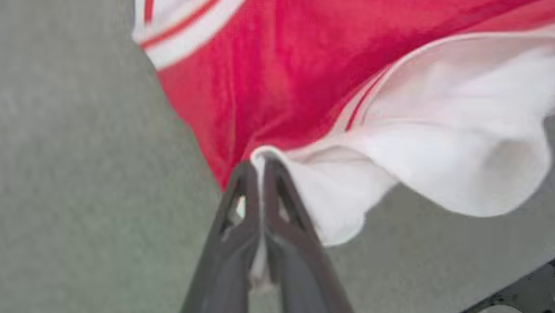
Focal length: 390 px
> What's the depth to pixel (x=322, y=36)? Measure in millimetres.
167 millimetres.
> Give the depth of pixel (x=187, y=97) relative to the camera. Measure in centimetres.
16.4 centimetres.
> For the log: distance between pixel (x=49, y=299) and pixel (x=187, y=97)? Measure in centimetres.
11.3 centimetres.
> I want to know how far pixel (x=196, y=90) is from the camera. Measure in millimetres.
162 millimetres.
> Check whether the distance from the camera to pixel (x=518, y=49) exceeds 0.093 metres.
Yes.
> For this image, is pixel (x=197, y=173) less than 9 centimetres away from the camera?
No.
